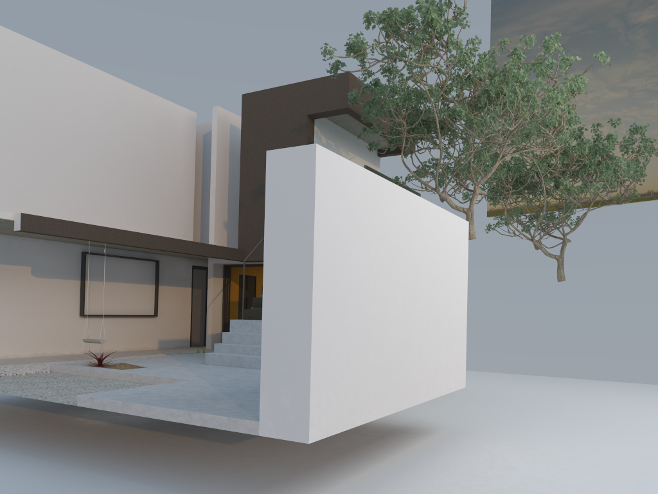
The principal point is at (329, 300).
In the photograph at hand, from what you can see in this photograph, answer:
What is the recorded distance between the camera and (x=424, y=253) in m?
6.58

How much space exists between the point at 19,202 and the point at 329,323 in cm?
807

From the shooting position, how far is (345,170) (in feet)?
16.1

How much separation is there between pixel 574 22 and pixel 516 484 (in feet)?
65.9

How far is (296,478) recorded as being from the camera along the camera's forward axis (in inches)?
223

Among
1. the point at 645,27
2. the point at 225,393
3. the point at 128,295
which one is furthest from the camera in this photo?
the point at 645,27

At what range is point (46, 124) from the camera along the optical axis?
34.9ft

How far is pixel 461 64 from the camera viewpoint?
8.80 metres

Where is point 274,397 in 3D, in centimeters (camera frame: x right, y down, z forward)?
(-44, 78, 461)

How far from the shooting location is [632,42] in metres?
19.0

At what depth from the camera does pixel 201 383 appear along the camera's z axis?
6.99 metres

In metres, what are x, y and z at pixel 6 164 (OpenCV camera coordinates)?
(-5.68, -2.40, 9.99)

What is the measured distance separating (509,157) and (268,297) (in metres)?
19.4

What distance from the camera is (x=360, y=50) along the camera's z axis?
7.95 metres

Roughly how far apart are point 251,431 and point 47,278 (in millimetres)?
7722

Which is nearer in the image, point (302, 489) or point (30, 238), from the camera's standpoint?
point (302, 489)

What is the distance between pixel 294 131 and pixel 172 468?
8161 mm

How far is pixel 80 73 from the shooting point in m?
11.2

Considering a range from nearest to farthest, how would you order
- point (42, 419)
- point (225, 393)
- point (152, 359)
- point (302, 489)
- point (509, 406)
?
point (302, 489) < point (225, 393) < point (42, 419) < point (152, 359) < point (509, 406)

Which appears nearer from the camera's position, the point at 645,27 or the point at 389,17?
the point at 389,17

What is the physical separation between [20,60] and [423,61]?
7.18 metres

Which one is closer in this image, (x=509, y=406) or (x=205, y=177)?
(x=509, y=406)

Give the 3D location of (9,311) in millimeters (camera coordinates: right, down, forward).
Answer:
(-5672, 183, 10065)
